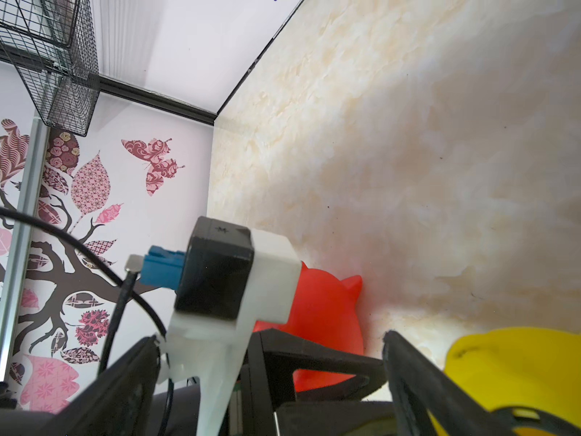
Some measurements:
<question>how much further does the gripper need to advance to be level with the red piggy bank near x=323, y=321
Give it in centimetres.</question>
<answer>8.2 cm</answer>
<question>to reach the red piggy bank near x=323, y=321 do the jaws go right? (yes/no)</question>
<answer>yes</answer>
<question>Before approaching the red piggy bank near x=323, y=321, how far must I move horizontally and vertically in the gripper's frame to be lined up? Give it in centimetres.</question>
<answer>right 4.4 cm and down 8.2 cm</answer>
